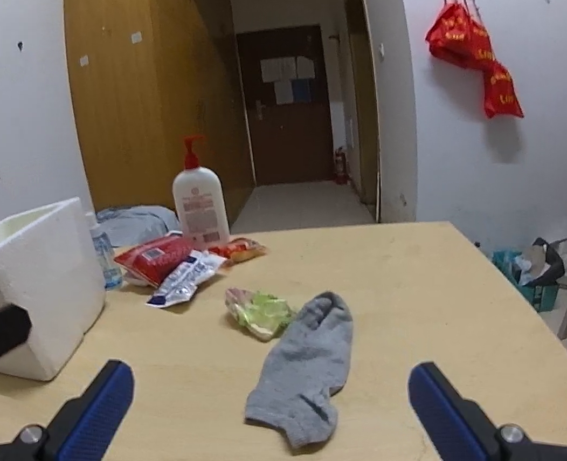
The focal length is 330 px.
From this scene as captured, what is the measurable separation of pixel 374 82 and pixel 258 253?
6.803 feet

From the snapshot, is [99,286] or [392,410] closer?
[392,410]

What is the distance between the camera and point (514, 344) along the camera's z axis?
26.7cm

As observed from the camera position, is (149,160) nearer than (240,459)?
No

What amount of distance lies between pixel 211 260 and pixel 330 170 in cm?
388.5

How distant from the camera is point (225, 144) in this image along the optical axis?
2.94 metres

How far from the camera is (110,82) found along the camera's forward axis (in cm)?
154.6

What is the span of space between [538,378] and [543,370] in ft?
0.05

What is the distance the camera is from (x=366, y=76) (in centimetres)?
269.1

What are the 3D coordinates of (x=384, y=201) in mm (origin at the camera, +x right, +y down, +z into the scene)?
(734, -223, 2344)

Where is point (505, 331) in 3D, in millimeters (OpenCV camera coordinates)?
(243, 102, 288)

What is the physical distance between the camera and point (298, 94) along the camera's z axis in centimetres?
388.9

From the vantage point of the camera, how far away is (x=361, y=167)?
3055mm

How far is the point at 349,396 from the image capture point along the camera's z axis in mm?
248

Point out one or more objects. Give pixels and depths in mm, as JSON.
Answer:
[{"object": "sock", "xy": [307, 364], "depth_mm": 284}]

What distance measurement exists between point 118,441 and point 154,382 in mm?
76

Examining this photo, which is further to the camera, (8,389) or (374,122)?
(374,122)

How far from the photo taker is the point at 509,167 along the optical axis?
1480 mm
